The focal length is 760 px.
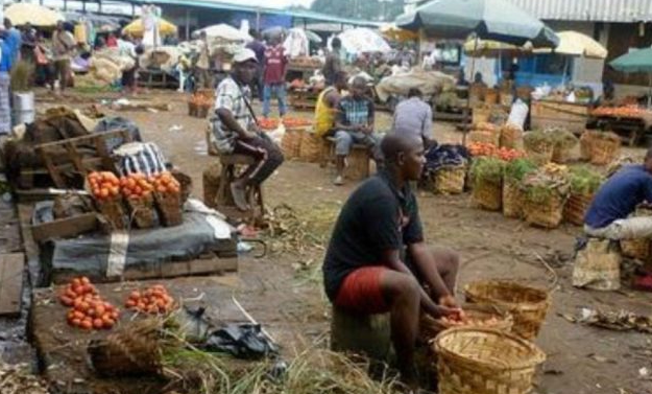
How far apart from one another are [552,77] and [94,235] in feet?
62.9

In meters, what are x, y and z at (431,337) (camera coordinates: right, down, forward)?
(0.61, 0.81, 4.35)

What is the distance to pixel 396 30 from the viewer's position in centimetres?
1784

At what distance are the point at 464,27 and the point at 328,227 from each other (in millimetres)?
4959

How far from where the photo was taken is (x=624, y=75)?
20915 millimetres

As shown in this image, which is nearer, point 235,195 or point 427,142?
point 235,195

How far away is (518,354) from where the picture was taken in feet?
13.3

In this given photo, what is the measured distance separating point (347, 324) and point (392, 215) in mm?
694

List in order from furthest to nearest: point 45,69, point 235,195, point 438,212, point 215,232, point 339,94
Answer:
point 45,69, point 339,94, point 438,212, point 235,195, point 215,232

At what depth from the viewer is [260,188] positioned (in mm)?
8111

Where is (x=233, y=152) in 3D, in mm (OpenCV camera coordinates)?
(-953, -461, 7771)

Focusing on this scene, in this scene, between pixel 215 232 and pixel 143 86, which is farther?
pixel 143 86

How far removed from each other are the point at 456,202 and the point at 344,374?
6766mm

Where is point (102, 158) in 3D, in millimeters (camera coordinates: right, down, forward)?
(-2362, -408, 8022)

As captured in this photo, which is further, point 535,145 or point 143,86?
point 143,86

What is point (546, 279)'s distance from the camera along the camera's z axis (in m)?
7.09

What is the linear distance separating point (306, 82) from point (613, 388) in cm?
1945

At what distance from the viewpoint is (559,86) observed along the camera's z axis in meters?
22.2

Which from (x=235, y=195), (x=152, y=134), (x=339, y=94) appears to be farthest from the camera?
(x=152, y=134)

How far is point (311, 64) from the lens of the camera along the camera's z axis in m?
25.6

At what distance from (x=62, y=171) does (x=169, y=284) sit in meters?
3.00

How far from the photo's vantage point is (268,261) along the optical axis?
695 centimetres

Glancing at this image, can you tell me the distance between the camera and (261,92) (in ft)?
69.6
